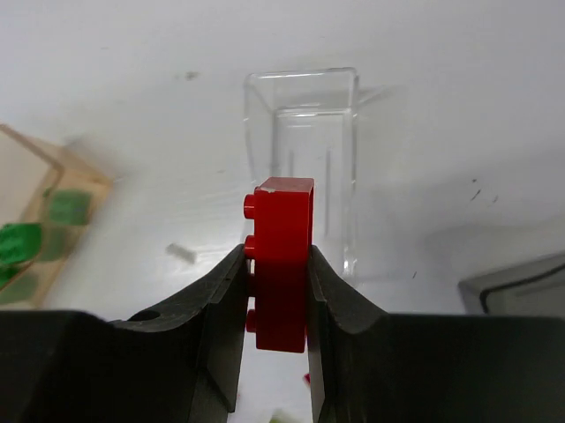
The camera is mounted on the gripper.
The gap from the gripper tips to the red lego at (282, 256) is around 2.2 cm.
